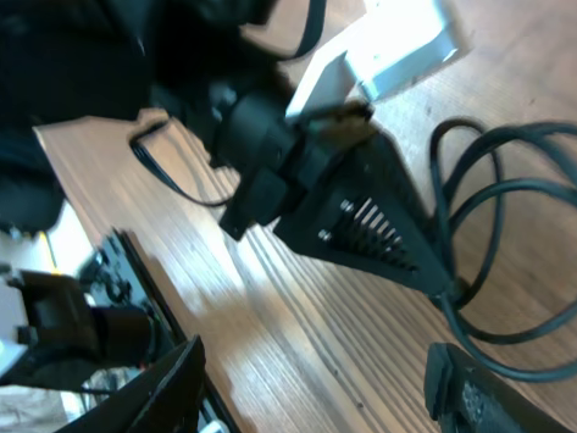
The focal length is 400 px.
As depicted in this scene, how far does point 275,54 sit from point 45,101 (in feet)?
0.35

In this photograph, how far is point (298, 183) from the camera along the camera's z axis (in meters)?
0.17

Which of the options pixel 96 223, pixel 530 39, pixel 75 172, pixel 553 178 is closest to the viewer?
pixel 553 178

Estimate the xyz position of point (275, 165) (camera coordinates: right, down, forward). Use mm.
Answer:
(-5, -21, 166)

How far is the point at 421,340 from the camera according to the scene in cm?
31.2

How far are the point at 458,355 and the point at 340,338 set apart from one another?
0.908ft

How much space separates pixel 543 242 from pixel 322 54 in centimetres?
23.0

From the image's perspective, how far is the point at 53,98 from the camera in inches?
6.76

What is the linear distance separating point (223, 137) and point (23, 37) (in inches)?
3.29

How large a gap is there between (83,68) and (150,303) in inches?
12.44

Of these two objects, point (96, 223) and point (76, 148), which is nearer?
point (96, 223)

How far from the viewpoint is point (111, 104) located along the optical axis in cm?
18.4

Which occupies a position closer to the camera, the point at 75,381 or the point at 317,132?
the point at 317,132

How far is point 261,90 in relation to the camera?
191mm

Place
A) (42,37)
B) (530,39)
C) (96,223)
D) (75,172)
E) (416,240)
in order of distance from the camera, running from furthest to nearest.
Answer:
(75,172) → (96,223) → (530,39) → (416,240) → (42,37)

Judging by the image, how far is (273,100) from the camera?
189mm

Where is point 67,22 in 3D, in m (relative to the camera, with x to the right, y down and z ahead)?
(-0.084, -0.074, 0.157)

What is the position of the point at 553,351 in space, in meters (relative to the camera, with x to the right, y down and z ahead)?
(0.188, 0.096, 0.264)

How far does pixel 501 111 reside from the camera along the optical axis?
0.32 metres

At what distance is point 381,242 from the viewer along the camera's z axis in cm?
19.4

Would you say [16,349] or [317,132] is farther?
[16,349]

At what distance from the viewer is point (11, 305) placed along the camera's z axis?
0.30m

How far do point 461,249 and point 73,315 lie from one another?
322 millimetres
